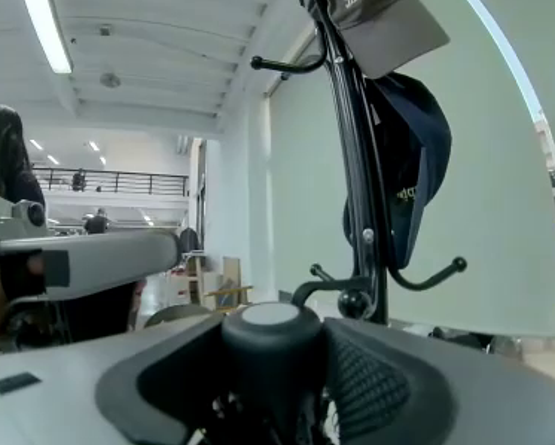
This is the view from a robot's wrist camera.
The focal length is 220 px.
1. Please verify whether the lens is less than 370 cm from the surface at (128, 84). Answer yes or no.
yes
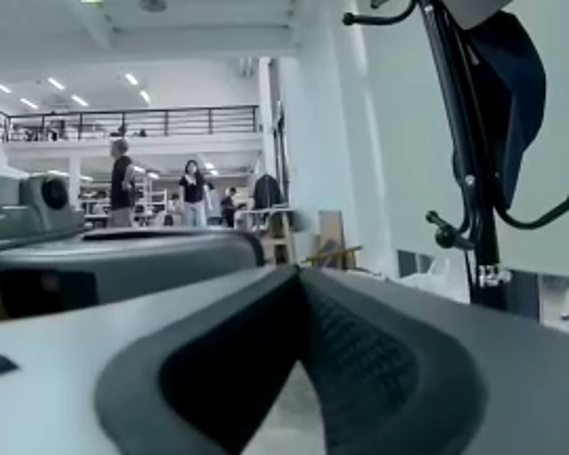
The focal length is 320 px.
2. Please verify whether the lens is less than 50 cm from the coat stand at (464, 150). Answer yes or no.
yes
